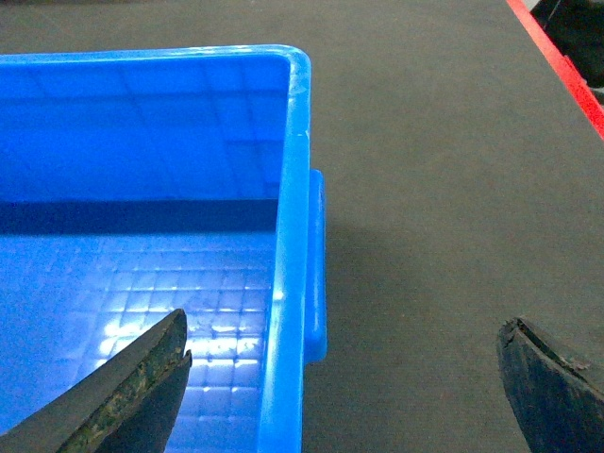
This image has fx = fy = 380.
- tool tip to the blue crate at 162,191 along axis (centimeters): 29
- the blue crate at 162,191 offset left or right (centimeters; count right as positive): -17
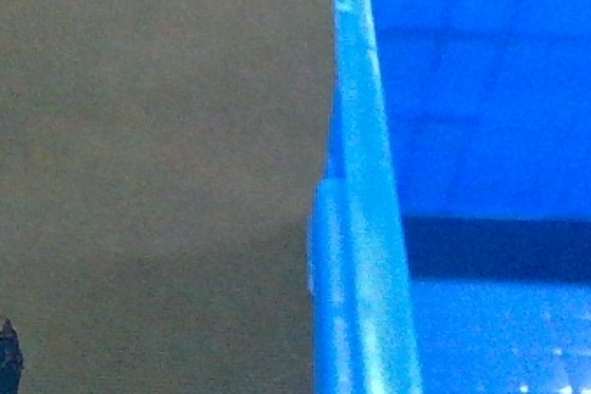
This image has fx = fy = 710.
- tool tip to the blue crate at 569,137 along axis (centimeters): 24
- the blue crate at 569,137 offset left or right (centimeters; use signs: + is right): 15
